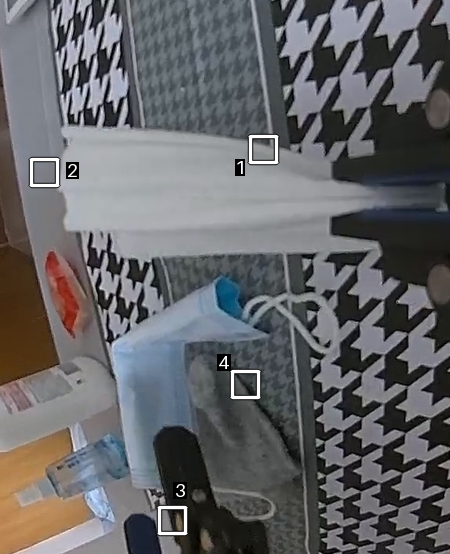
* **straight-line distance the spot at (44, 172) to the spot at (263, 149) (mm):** 356
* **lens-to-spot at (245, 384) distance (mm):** 273
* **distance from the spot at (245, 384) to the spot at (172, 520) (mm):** 118
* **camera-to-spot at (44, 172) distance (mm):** 429
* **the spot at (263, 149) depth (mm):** 129
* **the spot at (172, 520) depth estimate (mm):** 164
